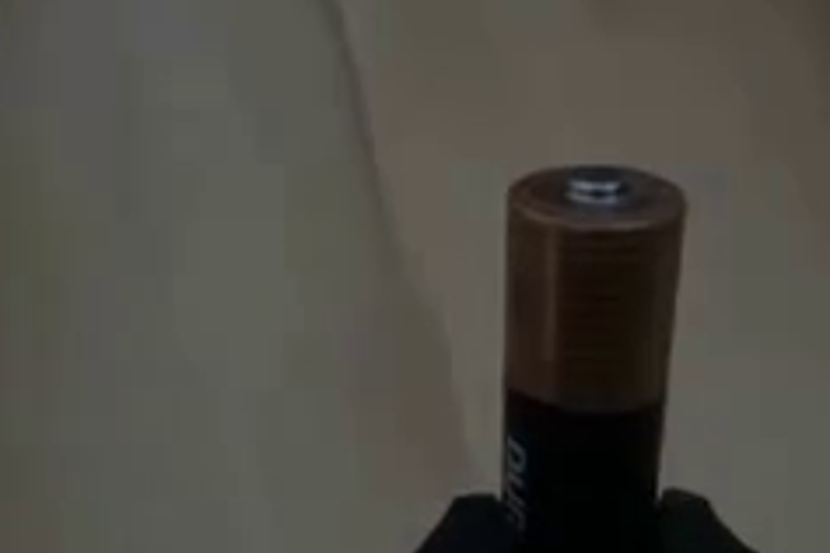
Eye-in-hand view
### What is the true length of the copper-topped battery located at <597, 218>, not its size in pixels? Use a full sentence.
In the real world, the longest dimension of the copper-topped battery located at <597, 218> is about 20 millimetres.

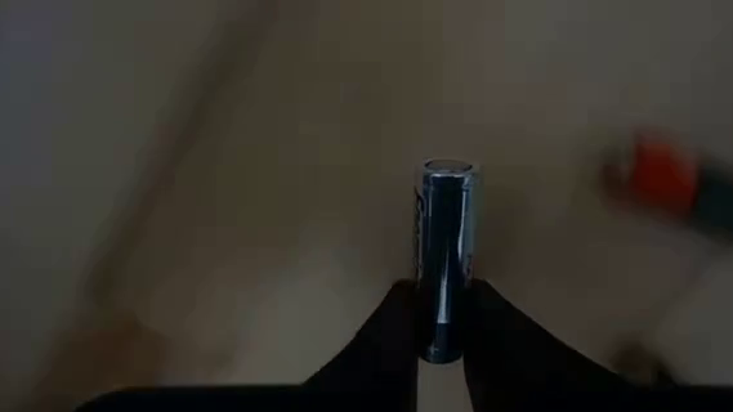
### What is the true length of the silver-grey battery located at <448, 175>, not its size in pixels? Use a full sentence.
In the real world, the longest dimension of the silver-grey battery located at <448, 175> is about 45 millimetres.

